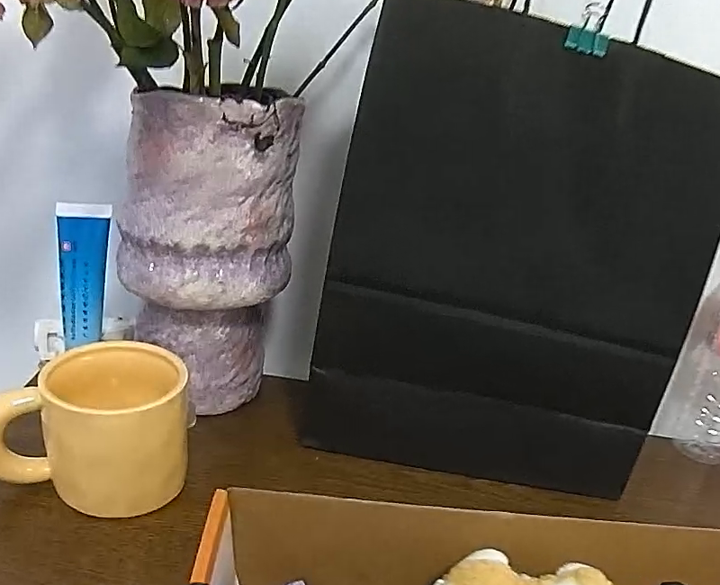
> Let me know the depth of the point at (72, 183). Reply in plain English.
In camera coordinates, the point at (72, 183) has a depth of 56.6 cm.
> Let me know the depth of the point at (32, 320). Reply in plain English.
In camera coordinates, the point at (32, 320) has a depth of 61.0 cm.
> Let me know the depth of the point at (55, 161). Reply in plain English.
In camera coordinates, the point at (55, 161) has a depth of 56.0 cm.
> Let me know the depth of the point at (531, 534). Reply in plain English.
In camera coordinates, the point at (531, 534) has a depth of 32.7 cm.
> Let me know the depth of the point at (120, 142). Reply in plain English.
In camera coordinates, the point at (120, 142) has a depth of 55.2 cm.
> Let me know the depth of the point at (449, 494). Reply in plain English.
In camera coordinates, the point at (449, 494) has a depth of 46.1 cm.
